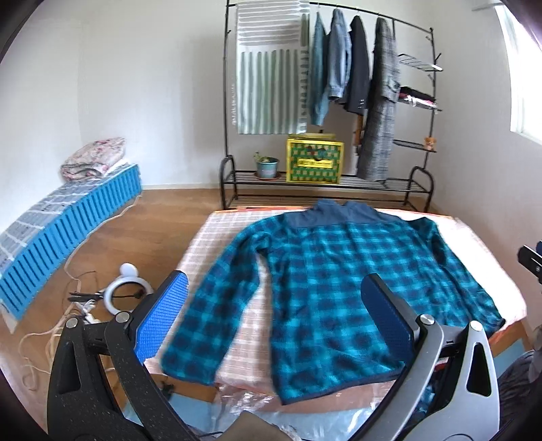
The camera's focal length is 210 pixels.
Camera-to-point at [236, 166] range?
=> 1.730 m.
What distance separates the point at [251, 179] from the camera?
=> 1.481 m.
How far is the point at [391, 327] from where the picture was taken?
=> 0.074 m.
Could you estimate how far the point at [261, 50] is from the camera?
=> 1.006 m.
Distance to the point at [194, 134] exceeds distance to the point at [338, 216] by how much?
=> 0.949 m.
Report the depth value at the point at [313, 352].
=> 0.311 m.
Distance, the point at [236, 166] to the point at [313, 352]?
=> 1.622 m.
